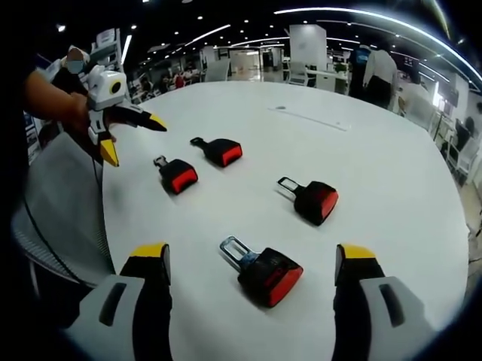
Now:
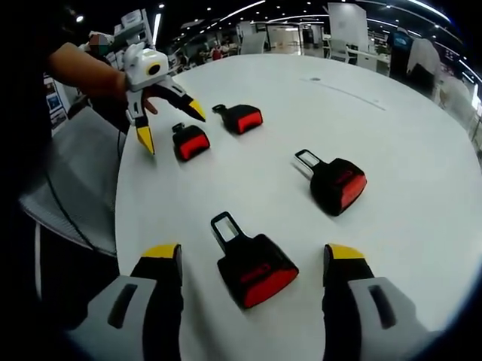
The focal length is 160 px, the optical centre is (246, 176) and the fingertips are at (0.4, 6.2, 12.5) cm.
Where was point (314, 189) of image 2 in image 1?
[298, 207]
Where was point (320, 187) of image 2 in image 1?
[304, 205]
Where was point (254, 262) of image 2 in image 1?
[271, 268]
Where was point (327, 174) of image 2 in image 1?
[307, 194]
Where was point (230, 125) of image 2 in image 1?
[212, 159]
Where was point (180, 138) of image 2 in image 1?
[170, 173]
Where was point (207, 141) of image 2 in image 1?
[195, 175]
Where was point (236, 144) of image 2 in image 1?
[221, 176]
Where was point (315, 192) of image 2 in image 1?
[299, 209]
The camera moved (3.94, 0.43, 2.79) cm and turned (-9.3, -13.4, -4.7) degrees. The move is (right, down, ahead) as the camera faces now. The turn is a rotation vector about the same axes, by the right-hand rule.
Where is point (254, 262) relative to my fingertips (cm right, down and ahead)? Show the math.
Same point in image 1: (271, 268)
Lens distortion: large, but it has little effect on this depth
Corrected for the turn = (271, 268) rotated by (9.3, 13.4, 4.7) degrees = (301, 243)
Parallax in x = 301 − 254 = 47 px
Pixels from centre = 301 − 246 = 55 px
Depth = (focal length × move right − pixels from centre × move ahead) ÷ parallax = (160 × 3.94 − 55 × 2.79) ÷ 47 = (630.4 − 153.45) ÷ 47 = 476.95 ÷ 47 = 10.1 cm
Right of the camera ≈ 0.6 cm
Down from the camera ≈ 6.1 cm
From the fingertips = (right, down, depth) − fingertips = (0.6, 6.1, 10.1) − (0.4, 6.2, 12.5) = (0.2, -0.1, -2.4) cm
Is that point where the fingertips would close? yes
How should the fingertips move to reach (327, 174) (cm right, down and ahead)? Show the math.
Same point in image 1: (307, 194)
Lens distortion: too large to triangulate
Depth by eye ≈ 14.0 cm
Right of the camera ≈ 7.9 cm
Down from the camera ≈ -0.3 cm
From the fingertips = (right, down, depth) − fingertips = (7.9, -0.3, 14.0) − (0.4, 6.2, 12.5) = (7.5, -6.5, 1.5) cm
Is that point where the fingertips would close? no
